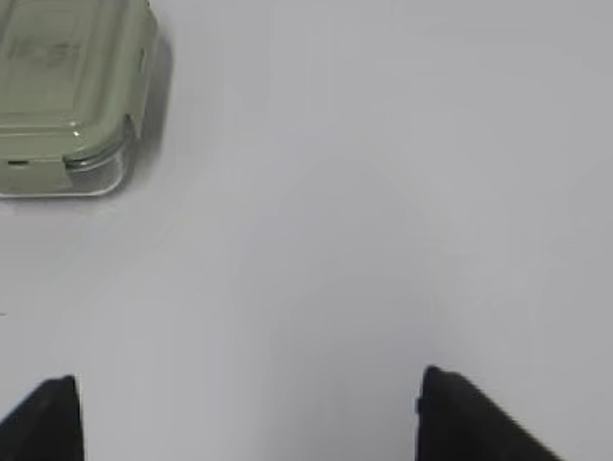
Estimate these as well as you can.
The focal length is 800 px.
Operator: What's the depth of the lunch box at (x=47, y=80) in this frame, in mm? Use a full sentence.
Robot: The lunch box at (x=47, y=80) appears at a camera distance of 412 mm.
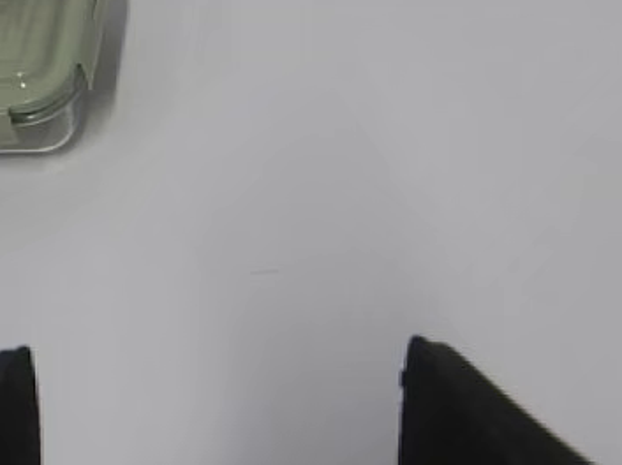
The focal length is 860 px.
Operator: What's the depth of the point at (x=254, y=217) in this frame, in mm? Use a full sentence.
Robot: The point at (x=254, y=217) appears at a camera distance of 412 mm.
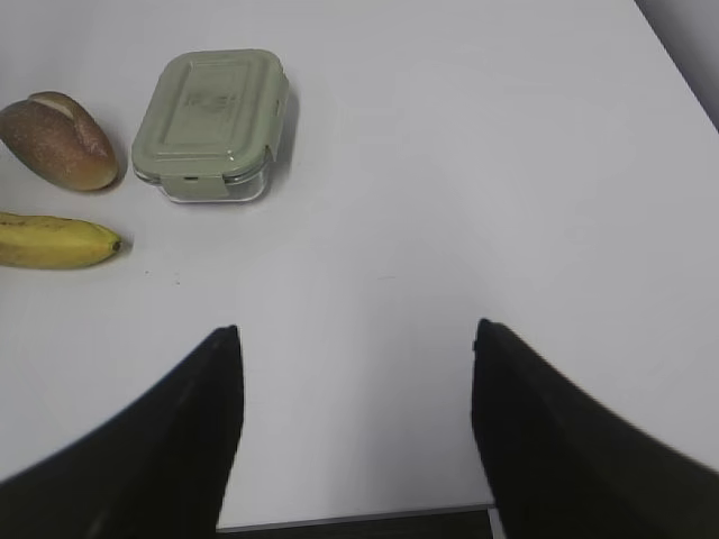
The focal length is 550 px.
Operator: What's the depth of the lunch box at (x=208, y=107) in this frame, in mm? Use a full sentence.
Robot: The lunch box at (x=208, y=107) appears at a camera distance of 426 mm.
